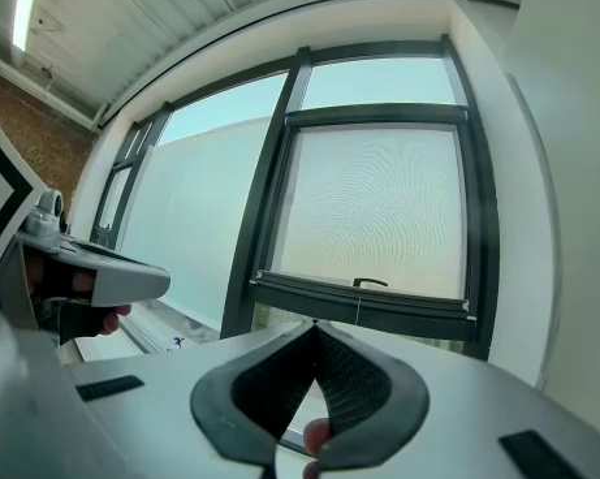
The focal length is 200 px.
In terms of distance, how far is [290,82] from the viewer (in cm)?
92.0

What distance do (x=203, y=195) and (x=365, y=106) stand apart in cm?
100.4

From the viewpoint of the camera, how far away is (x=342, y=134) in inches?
33.92

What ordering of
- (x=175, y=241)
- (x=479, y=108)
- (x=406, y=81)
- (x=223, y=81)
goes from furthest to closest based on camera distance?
1. (x=223, y=81)
2. (x=175, y=241)
3. (x=406, y=81)
4. (x=479, y=108)

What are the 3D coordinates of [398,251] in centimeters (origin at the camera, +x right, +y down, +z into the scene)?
(36.7, 5.0, 68.0)

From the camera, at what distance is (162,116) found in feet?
5.319

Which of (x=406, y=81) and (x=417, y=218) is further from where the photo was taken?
(x=406, y=81)

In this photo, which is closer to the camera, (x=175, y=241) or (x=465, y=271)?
(x=465, y=271)

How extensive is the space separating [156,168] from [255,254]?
1422 millimetres

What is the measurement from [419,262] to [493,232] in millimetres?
277

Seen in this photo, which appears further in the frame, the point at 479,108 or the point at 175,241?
the point at 175,241

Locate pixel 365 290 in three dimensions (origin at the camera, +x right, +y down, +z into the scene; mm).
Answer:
(223, 180, 649)

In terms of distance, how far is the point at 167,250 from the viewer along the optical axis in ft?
3.854

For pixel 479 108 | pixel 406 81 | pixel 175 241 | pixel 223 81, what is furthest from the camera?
pixel 223 81

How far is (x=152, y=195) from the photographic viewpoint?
138.8 cm

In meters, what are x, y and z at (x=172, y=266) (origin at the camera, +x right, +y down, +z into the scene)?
(-0.798, 0.175, 1.127)

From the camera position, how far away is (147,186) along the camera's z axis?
1.463 meters

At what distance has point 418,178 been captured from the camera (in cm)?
69.6

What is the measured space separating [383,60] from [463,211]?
1.063 metres

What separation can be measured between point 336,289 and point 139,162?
211.1 centimetres

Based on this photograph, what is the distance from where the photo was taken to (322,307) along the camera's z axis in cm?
68.5

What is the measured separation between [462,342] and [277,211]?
35.72 inches

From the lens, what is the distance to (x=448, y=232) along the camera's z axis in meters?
0.621
